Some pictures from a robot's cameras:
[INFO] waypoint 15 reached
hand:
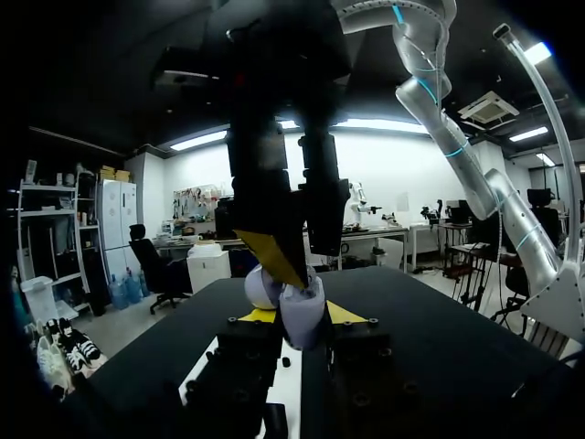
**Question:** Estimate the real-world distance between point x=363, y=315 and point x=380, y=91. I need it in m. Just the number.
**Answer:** 3.53

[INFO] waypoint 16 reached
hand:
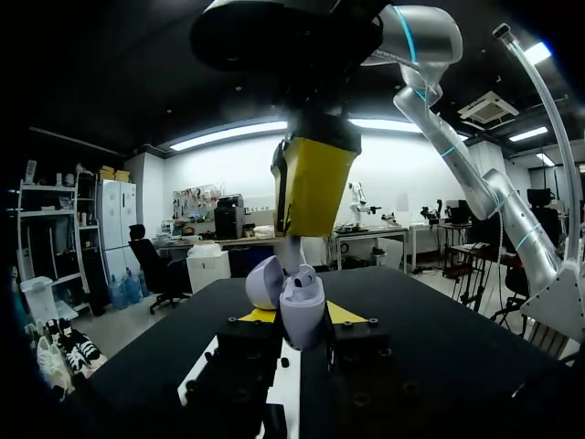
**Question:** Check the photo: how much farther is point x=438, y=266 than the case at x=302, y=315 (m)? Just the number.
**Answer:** 2.63

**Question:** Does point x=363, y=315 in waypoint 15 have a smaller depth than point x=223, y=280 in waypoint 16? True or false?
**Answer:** true

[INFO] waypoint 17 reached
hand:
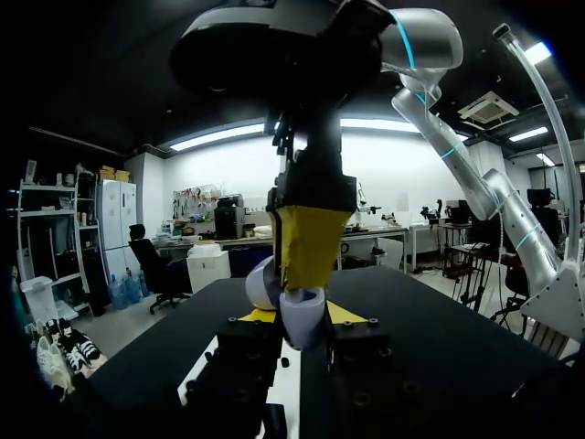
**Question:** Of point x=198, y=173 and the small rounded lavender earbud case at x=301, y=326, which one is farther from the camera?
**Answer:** point x=198, y=173

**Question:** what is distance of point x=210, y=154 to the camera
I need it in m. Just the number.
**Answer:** 3.13

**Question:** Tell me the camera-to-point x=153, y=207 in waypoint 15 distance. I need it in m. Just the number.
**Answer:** 2.81

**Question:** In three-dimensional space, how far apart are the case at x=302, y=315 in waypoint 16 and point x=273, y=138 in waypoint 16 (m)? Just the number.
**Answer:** 3.51

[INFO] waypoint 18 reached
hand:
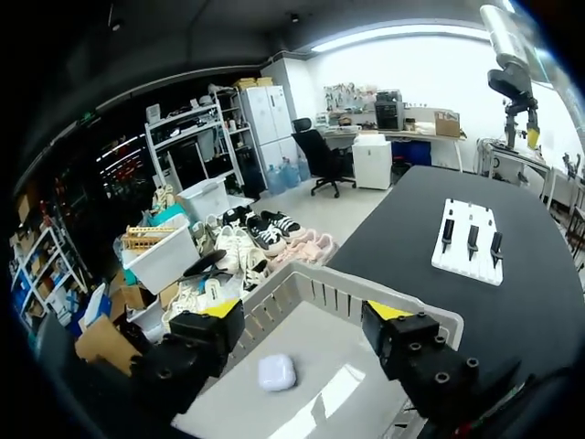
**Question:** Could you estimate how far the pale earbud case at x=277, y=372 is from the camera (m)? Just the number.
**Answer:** 0.19

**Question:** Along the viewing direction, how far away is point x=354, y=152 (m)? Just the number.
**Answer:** 2.27

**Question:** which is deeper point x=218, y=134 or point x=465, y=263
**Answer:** point x=218, y=134

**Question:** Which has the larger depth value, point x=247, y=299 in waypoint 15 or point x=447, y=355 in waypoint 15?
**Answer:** point x=247, y=299 in waypoint 15

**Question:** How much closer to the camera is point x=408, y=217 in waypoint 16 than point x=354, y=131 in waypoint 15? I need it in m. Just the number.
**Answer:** 0.58

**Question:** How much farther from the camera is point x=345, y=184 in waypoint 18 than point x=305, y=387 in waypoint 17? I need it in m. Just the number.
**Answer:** 2.66

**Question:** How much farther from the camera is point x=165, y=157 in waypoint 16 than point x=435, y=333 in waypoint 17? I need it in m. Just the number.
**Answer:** 2.86

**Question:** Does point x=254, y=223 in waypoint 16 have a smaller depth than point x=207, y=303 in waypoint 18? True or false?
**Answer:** false

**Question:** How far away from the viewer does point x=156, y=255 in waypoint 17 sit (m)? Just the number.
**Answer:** 1.56

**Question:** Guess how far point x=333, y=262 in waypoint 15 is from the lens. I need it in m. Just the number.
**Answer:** 2.91

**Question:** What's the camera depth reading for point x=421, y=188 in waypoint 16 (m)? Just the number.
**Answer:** 3.11

